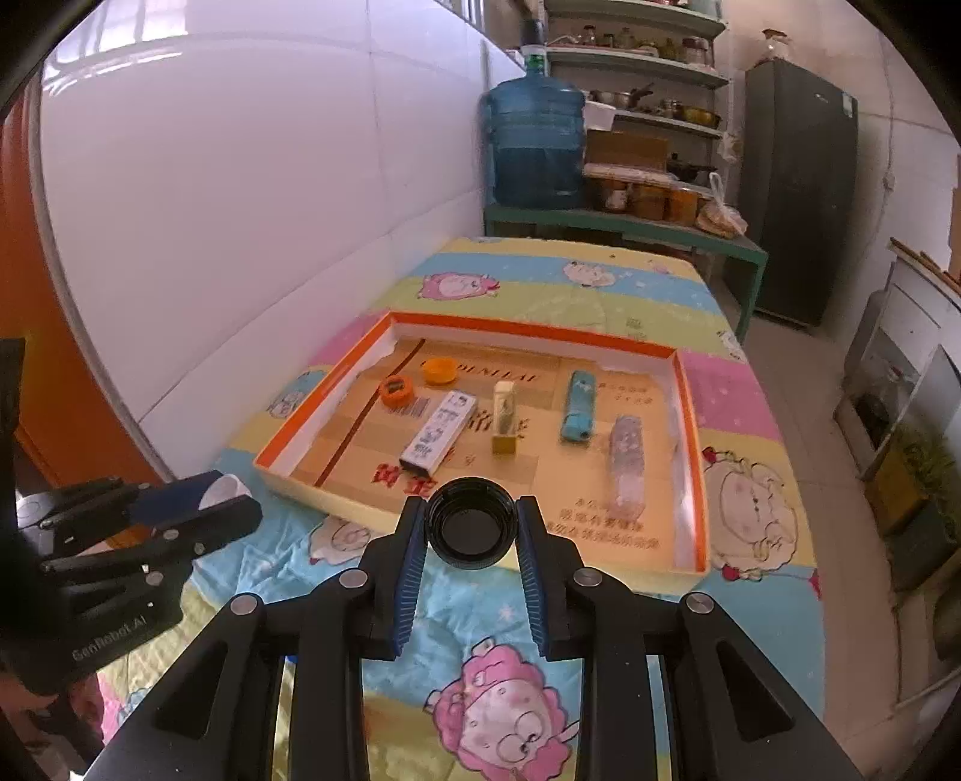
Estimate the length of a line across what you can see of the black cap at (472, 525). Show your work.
True span ≈ 3.1 cm
Edges: (472, 477), (472, 569)
Span in the image = 569 − 477 = 92 px
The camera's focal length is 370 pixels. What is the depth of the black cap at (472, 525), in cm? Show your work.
Distance from the camera = focal length × true span / span in the image = 370 × 3.1 / 92 = 12.5 cm
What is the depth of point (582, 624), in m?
0.07
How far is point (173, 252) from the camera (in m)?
0.20
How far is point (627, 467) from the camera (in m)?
0.23
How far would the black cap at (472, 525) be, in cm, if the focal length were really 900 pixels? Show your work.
Distance from the camera = focal length × true span / span in the image = 900 × 3.1 / 92 = 30.3 cm
